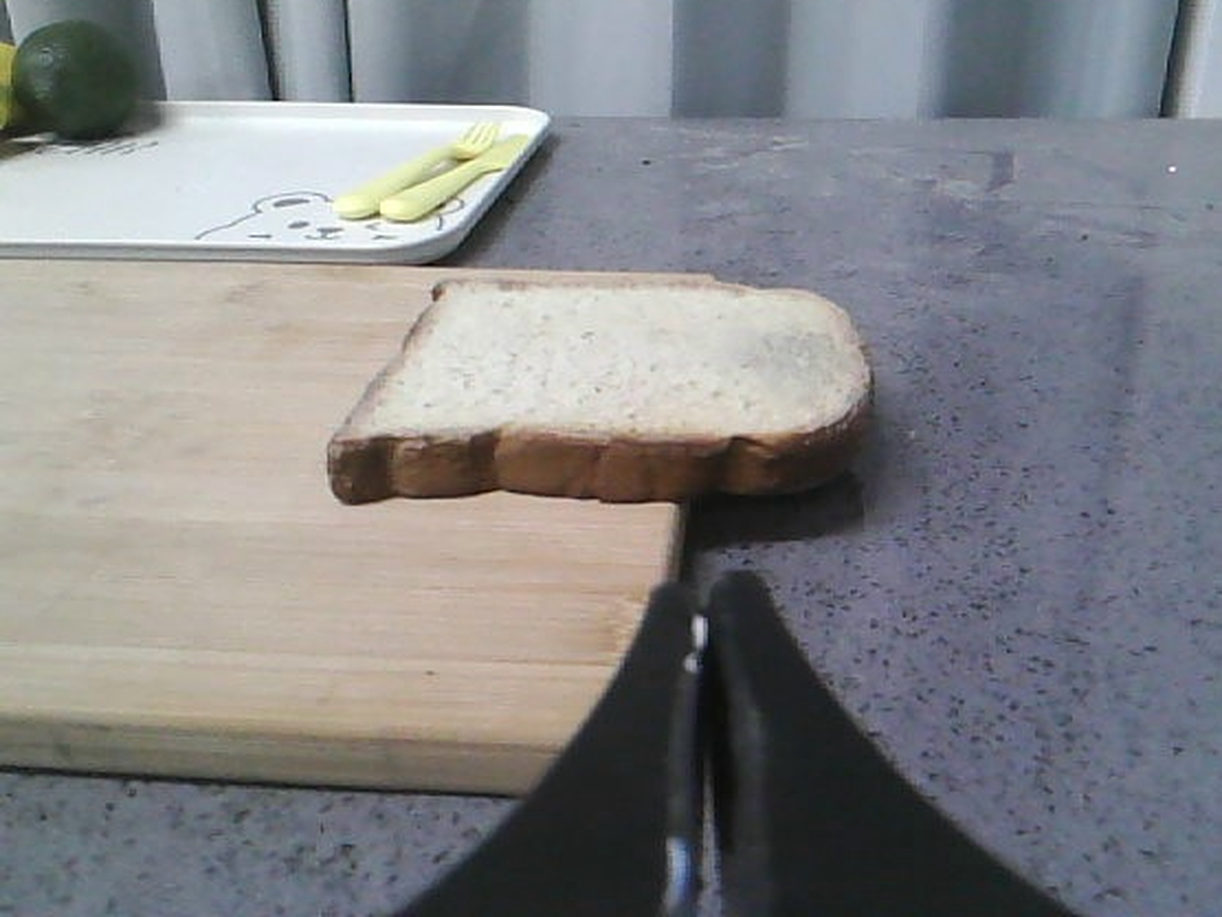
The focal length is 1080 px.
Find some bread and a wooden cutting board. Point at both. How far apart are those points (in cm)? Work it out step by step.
Bread: pixel (587, 388), depth: about 29.5 cm
Wooden cutting board: pixel (212, 621), depth: about 23.3 cm
Gap across the image: about 8.8 cm
Depth gap = 29.5 - 23.3 = 6.2 cm
Distance = sqrt(gap across the image^2 + depth gap^2) = sqrt(8.8^2 + 6.2^2) = 10.8 cm
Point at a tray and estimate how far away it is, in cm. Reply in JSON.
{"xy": [227, 181], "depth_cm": 58.1}
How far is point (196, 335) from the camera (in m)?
0.366
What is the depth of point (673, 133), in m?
0.687
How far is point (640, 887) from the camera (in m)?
0.063
